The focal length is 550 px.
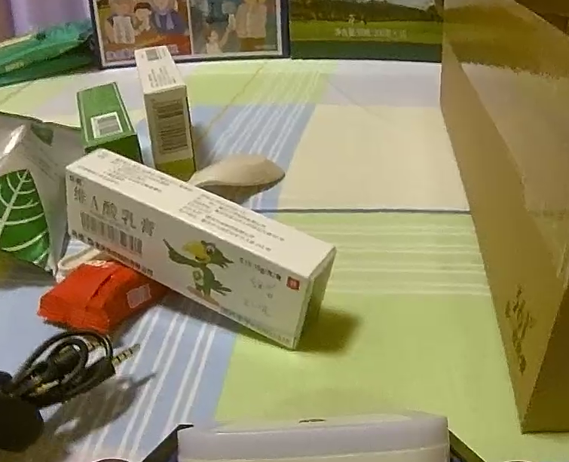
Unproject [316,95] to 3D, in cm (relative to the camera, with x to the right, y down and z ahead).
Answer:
(2.7, -12.1, 49.2)

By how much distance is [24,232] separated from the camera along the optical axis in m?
0.290

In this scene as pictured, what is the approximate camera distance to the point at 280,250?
0.216 meters

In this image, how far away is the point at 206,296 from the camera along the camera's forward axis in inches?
9.18

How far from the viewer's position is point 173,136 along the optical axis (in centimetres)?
32.4

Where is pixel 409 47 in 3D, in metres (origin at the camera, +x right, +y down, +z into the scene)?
(0.130, -0.198, 0.570)

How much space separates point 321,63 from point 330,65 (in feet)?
0.042

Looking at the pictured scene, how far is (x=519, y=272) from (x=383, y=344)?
0.210 feet

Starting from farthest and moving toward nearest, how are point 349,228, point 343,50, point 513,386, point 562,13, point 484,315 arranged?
point 343,50, point 562,13, point 349,228, point 484,315, point 513,386

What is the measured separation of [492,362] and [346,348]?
6.0cm

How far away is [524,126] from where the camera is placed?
18.9 centimetres

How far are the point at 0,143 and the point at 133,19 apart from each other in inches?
11.85

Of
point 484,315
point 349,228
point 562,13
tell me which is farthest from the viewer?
point 562,13

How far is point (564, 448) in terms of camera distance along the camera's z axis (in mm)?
172

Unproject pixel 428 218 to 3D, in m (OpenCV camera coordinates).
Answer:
(0.080, -0.008, 0.310)

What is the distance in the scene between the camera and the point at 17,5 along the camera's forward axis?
1.473 m

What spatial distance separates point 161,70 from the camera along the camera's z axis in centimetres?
34.3

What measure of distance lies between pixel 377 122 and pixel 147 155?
6.90 inches

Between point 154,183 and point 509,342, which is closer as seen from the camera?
point 509,342

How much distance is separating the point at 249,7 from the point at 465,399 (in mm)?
495

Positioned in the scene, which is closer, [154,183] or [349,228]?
[154,183]

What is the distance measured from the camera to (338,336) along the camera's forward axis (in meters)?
0.232

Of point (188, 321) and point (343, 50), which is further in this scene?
point (343, 50)
